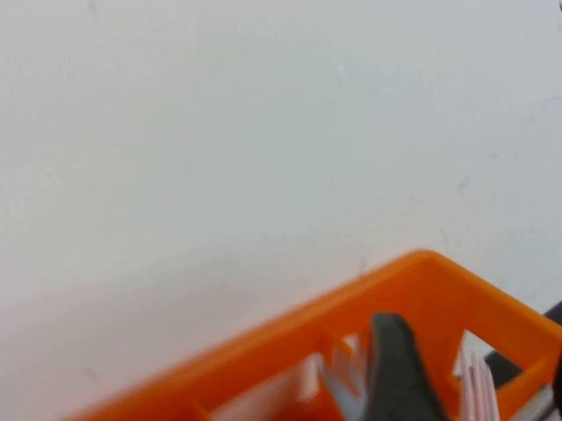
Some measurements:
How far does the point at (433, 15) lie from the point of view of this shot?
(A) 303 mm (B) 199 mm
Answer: (B)
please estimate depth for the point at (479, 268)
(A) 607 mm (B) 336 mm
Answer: (B)
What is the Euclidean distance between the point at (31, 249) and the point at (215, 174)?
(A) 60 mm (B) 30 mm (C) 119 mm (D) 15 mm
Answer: (A)
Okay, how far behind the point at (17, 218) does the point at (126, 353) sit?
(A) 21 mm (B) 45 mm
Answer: (B)
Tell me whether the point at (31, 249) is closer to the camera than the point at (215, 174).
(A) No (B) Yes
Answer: (B)
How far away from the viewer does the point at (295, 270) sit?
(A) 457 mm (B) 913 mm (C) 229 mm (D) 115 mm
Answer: (C)
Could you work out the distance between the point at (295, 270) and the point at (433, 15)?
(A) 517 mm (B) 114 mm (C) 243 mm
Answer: (B)
